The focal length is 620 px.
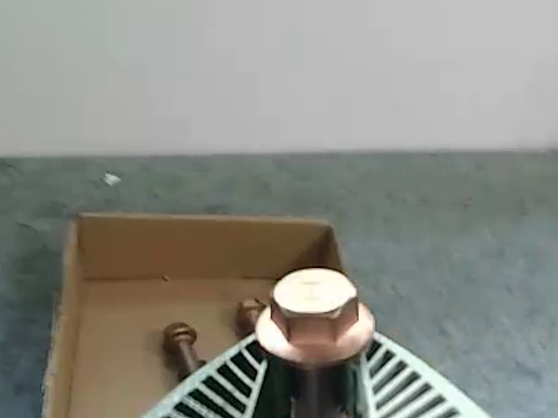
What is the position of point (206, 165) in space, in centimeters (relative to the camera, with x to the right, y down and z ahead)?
(-6.0, -3.6, 53.1)

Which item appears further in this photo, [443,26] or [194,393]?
[443,26]

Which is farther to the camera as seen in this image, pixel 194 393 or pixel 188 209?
pixel 188 209

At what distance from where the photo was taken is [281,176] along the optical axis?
538 millimetres

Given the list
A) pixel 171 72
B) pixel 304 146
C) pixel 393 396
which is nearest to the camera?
pixel 393 396

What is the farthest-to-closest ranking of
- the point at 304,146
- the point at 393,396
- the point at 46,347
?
the point at 304,146 → the point at 46,347 → the point at 393,396

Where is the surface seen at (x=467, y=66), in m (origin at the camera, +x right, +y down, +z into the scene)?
(0.163, -0.123, 0.535)

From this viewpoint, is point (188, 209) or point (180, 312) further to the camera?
point (188, 209)

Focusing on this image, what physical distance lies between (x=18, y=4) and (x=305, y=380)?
38.4 centimetres

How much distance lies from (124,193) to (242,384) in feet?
1.28

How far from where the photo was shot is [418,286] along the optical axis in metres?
0.45

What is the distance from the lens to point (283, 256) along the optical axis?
0.40 m

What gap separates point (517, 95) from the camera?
1.864 ft

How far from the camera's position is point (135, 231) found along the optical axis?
0.38 meters

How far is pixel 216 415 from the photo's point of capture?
10.1cm

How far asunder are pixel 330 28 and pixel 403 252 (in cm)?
18.1

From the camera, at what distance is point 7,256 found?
0.41m

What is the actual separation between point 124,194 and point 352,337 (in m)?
0.39

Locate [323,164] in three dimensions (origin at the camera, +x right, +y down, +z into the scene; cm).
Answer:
(4.1, -4.1, 56.5)

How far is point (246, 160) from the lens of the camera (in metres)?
0.55

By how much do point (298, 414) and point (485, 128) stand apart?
1.685 ft

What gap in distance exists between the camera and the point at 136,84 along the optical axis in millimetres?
471

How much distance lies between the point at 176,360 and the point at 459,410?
27.7 cm
